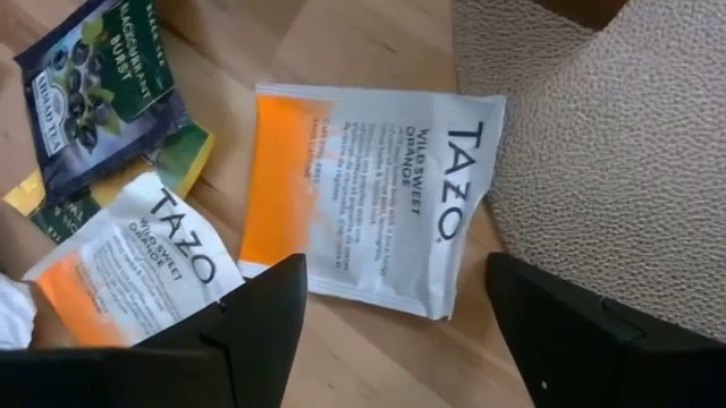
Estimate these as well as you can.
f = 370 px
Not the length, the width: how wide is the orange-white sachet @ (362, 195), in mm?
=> Approximately 68mm.
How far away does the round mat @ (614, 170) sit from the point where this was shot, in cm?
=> Maybe 9.2cm.
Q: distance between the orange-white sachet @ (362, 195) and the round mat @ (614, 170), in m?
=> Around 0.065m.
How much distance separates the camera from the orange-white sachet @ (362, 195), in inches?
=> Roughly 4.1in.
